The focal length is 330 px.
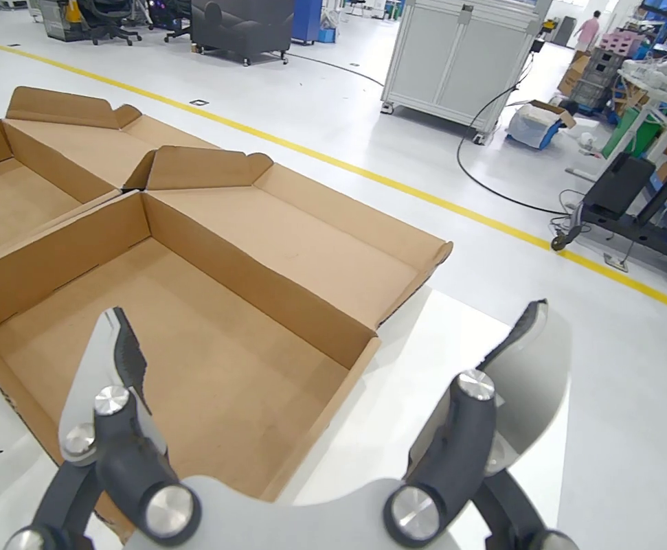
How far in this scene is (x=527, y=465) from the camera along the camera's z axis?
0.31 metres

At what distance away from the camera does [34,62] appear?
2.62m

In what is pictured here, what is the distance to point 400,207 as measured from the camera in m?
1.78

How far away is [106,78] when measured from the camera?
255.6 centimetres

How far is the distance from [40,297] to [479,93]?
9.009ft

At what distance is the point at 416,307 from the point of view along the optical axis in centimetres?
42.4

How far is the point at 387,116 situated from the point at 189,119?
1.57 m

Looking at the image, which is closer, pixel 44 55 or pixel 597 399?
pixel 597 399

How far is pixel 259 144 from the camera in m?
2.05

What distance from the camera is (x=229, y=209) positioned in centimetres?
42.6

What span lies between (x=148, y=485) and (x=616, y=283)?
2.12 meters

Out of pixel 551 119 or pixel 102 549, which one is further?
pixel 551 119

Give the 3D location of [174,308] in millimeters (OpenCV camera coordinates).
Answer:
(-180, 38, 352)

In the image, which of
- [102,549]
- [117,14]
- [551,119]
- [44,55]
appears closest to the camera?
[102,549]

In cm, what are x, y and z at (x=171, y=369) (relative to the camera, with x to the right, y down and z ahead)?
(-15.9, 9.2, 30.2)

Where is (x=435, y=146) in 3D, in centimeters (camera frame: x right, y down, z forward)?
(72.6, -93.6, 248.2)

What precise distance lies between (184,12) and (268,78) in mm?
1743

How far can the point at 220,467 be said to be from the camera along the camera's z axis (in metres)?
0.25

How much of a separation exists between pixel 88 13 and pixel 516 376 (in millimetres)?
5221

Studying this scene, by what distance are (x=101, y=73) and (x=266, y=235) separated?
3382 millimetres

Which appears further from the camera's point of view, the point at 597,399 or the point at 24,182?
the point at 597,399

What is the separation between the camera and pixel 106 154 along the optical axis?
0.46 meters

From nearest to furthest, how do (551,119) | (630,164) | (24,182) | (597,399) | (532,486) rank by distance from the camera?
(532,486), (24,182), (597,399), (630,164), (551,119)
